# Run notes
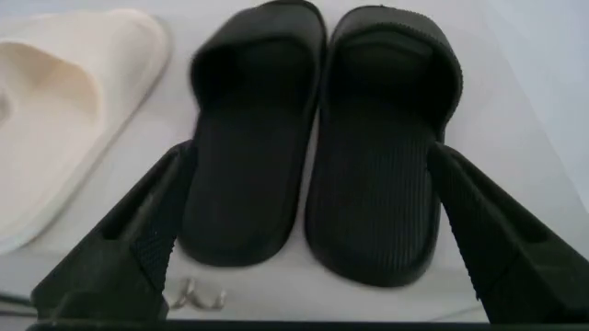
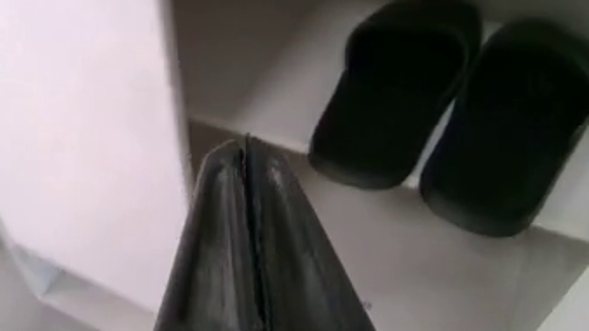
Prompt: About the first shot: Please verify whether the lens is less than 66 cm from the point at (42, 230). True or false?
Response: True.

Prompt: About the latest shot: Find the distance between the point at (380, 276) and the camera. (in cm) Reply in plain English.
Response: 65.4 cm or so.

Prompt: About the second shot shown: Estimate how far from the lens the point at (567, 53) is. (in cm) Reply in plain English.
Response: Approximately 43.7 cm.

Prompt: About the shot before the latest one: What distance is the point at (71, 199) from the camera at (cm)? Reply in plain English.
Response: Somewhere near 27.6 cm.

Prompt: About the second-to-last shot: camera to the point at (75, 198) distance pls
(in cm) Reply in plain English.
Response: Around 27.6 cm.

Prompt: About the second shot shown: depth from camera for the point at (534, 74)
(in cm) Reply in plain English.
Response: Estimated at 44.5 cm.

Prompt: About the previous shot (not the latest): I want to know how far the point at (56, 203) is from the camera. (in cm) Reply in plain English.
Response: It's about 26.6 cm away.

